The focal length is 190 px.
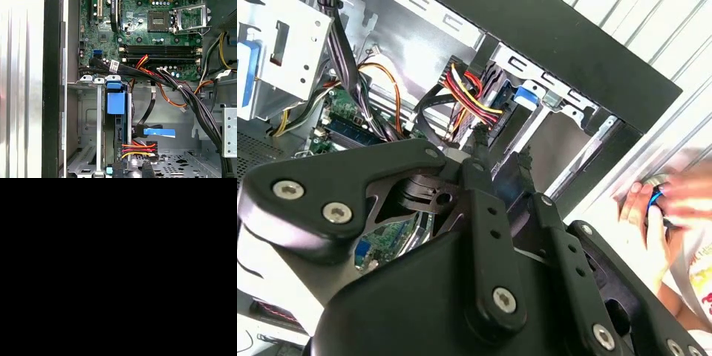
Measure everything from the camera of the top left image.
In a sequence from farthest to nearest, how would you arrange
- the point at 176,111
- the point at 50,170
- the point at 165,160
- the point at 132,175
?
the point at 176,111 → the point at 165,160 → the point at 132,175 → the point at 50,170

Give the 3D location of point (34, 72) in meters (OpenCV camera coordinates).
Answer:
(-0.175, -0.035, 0.393)

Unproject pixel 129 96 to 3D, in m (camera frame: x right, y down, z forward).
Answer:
(0.014, 0.010, 0.240)

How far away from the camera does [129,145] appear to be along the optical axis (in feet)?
0.749

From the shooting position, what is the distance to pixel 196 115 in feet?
0.880

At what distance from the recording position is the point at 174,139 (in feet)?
1.243

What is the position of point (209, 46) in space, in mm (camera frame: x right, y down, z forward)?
(185, -87, 380)

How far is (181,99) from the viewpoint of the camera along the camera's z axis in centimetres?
38.2

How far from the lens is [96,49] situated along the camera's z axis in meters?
0.376

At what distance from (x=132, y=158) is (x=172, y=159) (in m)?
0.135

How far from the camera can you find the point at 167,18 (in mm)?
375

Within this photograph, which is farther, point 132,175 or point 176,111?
point 176,111

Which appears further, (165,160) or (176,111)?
(176,111)

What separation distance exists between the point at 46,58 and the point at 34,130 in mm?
228

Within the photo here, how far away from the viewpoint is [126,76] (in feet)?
1.010

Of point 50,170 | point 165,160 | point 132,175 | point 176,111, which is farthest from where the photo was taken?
point 176,111

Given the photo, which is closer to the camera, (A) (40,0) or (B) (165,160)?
(B) (165,160)

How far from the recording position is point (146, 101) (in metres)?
0.385

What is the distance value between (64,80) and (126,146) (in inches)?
4.32

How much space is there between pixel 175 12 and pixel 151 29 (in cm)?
5.9

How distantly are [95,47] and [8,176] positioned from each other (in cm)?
32.5

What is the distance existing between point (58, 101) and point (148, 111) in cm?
17.1

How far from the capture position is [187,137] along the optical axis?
37.9cm
